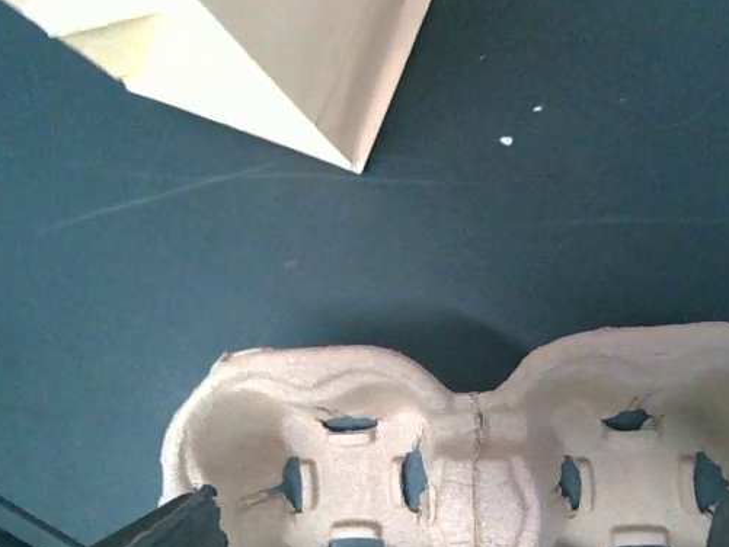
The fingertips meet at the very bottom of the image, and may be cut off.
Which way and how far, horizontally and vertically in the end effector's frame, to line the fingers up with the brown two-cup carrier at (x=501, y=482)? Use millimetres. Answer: The gripper should go 11 mm right and 46 mm down.
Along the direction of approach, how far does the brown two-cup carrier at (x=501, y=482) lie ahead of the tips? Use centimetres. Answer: Looks like 6.2 cm.
